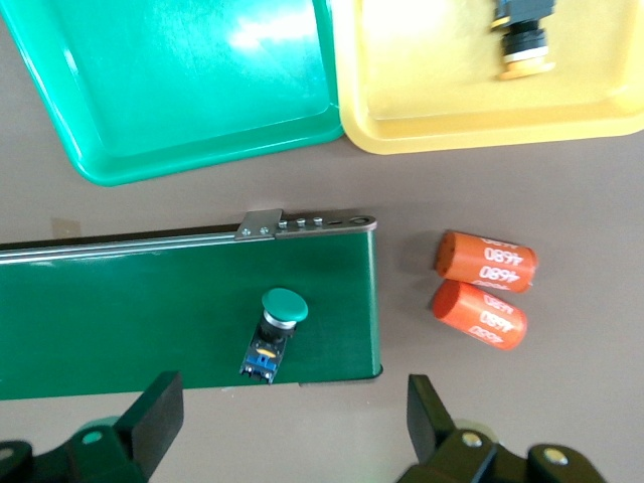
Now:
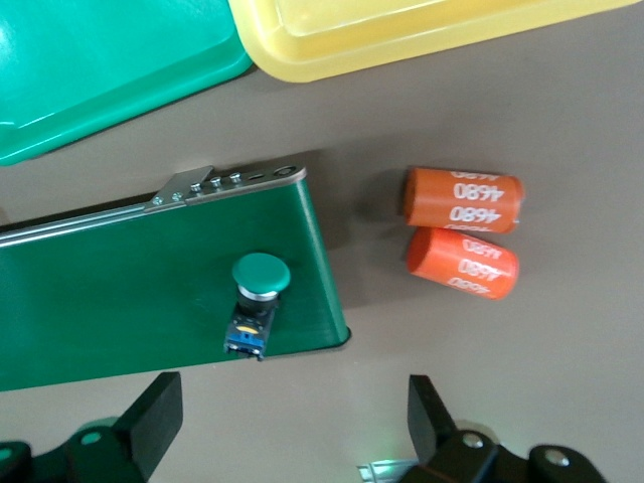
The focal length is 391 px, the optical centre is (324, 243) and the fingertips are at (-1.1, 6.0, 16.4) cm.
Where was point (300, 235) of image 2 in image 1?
[361, 276]
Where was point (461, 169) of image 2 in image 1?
[488, 237]
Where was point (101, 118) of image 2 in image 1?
[204, 158]
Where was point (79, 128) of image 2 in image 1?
[182, 164]
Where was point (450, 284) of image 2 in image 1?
[470, 332]
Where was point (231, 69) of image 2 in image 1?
[325, 137]
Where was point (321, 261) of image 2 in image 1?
[373, 300]
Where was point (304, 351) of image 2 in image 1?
[330, 381]
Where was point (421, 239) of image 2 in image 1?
[448, 292]
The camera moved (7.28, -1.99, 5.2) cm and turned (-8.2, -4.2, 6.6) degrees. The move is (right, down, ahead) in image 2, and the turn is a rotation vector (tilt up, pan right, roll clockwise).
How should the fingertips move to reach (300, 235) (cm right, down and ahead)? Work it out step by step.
Match in image 1: (361, 276)
Lens distortion: small
With the camera's turn undone = (361, 276) rotated by (8.2, 4.2, -6.6) degrees = (390, 214)
Disparity in x = 390 - 300 = 90 px
Pixels from centre = 390 - 324 = 66 px
Depth = (focal length × move right - pixels from centre × move ahead) / disparity = (391 × 7.28 - 66 × 5.2) / 90 = (2846.48 - 343.2) / 90 = 2503.28 / 90 = 27.8 cm
Right of the camera = (x - centre x) × depth / focal length = (300 - 324) × 27.8 / 391 = -1.7 cm
Down from the camera = (y - centre y) × depth / focal length = (235 - 243) × 27.8 / 391 = -0.6 cm
Offset = (right, down, depth) - fingertips = (-1.7, -0.6, 27.8) - (-1.1, 6.0, 16.4) = (-0.6, -6.6, 11.4) cm
If I closed now, would that point be between the fingertips? no
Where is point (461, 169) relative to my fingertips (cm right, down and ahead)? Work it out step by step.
Match in image 1: (488, 237)
Lens distortion: small
With the camera's turn undone = (488, 237) rotated by (8.2, 4.2, -6.6) degrees = (521, 158)
Disparity in x = 521 - 461 = 60 px
Pixels from centre = 521 - 324 = 197 px
Depth = (focal length × move right - pixels from centre × move ahead) / disparity = (391 × 7.28 - 197 × 5.2) / 60 = (2846.48 - 1024.4) / 60 = 1822.08 / 60 = 30.4 cm
Right of the camera = (x - centre x) × depth / focal length = (461 - 324) × 30.4 / 391 = 10.7 cm
Down from the camera = (y - centre y) × depth / focal length = (169 - 243) × 30.4 / 391 = -5.8 cm
Offset = (right, down, depth) - fingertips = (10.7, -5.8, 30.4) - (-1.1, 6.0, 16.4) = (11.8, -11.8, 14.0) cm
If I closed now, would that point be between the fingertips? no
